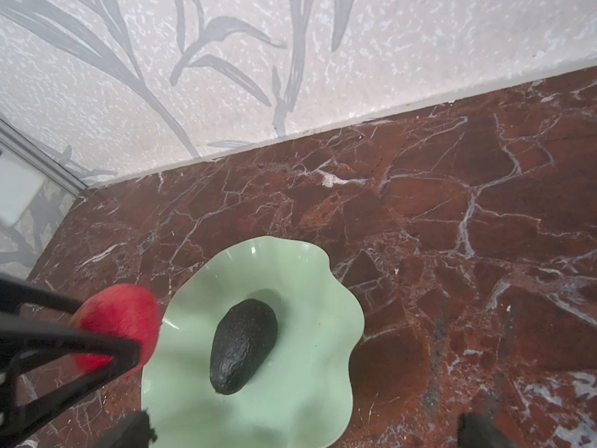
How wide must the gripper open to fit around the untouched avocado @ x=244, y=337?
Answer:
around 5.5 centimeters
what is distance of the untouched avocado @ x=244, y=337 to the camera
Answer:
around 30.1 centimeters
